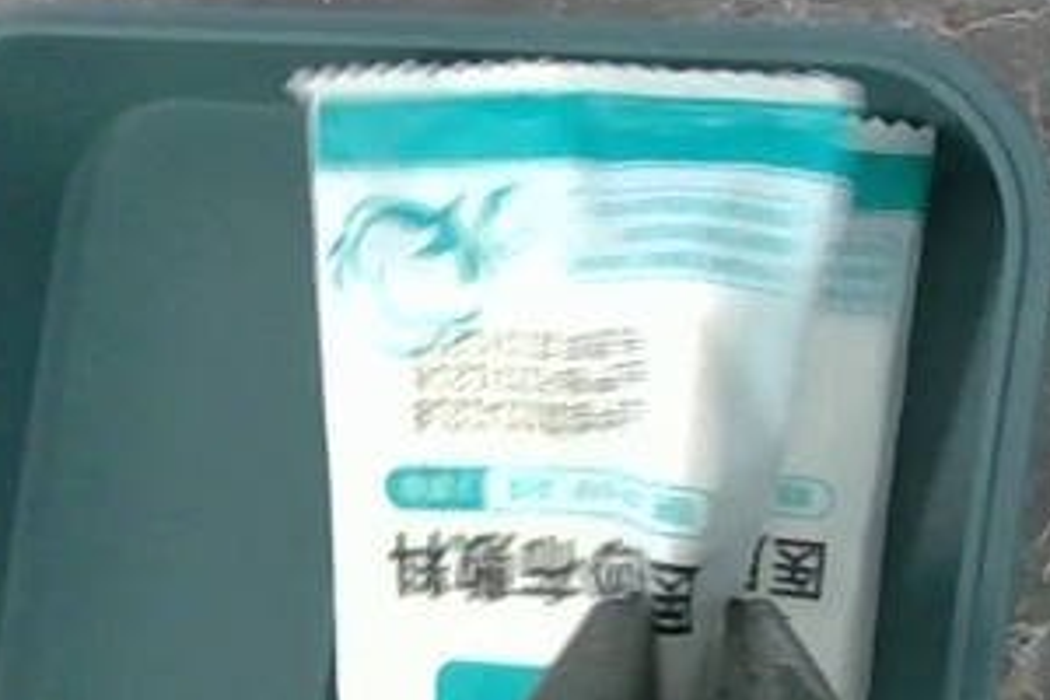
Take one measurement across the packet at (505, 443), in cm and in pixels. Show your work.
True size: about 4.7 cm
Endpoints: (330, 455), (787, 425)
Size in pixels = sqrt((787 - 330)^2 + (455 - 425)^2) = 458 px
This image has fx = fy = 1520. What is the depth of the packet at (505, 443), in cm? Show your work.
Distance from the camera = focal length * true size / size in pixels = 1520 * 4.7 / 458 = 15.6 cm
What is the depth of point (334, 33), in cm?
18.1
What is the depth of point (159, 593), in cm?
21.9
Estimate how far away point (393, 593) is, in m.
0.154
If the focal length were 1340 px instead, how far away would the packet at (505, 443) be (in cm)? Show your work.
Distance from the camera = focal length * true size / size in pixels = 1340 * 4.7 / 458 = 13.8 cm
